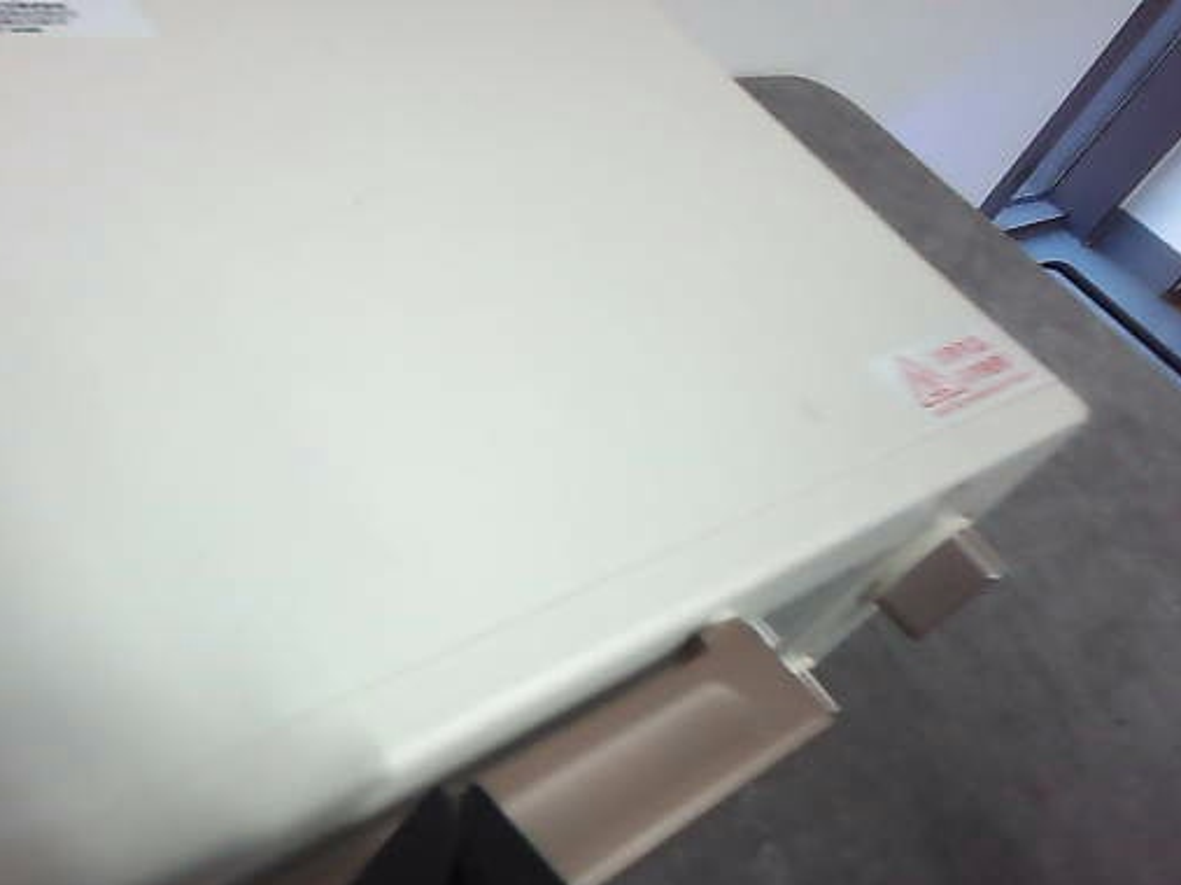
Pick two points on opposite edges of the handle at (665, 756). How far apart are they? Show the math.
Real span ≈ 2.3 cm
Edge pixels: (623, 697), (703, 811)
Span in pixels = sqrt((703 - 623)^2 + (811 - 697)^2) = 139 px
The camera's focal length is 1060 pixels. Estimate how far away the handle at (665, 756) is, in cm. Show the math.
Distance from the camera = focal length * real span / span in pixels = 1060 * 2.3 / 139 = 17.5 cm
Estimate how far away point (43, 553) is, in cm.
15.5
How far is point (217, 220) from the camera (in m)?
0.21
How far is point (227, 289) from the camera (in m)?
0.20
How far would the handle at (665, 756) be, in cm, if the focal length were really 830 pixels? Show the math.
Distance from the camera = focal length * real span / span in pixels = 830 * 2.3 / 139 = 13.7 cm
